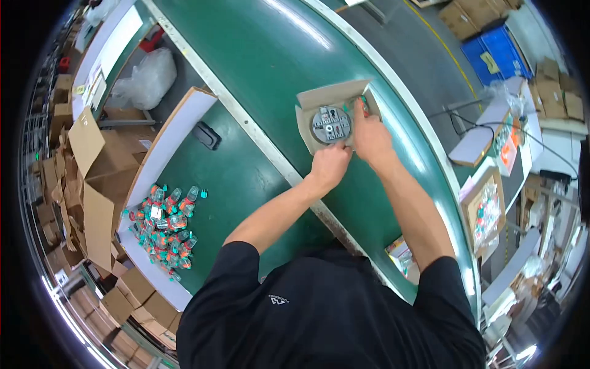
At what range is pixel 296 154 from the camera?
54.3cm

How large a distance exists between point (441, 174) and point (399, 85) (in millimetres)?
341

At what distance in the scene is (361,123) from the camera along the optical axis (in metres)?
0.39

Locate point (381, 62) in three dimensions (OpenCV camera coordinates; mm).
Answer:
(236, -373, 467)

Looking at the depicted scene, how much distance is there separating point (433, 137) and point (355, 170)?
30.4 cm

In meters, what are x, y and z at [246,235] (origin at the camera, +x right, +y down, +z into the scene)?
(-0.117, 0.106, 0.351)

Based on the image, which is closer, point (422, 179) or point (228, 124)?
point (228, 124)

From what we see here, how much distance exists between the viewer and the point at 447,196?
571mm

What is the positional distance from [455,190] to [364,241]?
0.41 meters

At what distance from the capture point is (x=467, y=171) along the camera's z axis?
1.740ft

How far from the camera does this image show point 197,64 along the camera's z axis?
1.544ft

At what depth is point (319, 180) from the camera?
0.41 m

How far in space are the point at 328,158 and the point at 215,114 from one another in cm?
38.1

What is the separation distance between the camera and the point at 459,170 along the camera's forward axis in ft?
1.73

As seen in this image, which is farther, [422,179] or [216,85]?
[422,179]

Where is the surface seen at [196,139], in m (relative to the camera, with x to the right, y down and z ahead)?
(-0.354, -0.137, 0.527)

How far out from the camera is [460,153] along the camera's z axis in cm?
49.7

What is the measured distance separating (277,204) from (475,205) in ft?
2.64

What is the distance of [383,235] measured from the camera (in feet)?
1.94

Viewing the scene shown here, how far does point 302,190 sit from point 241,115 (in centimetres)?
30.5
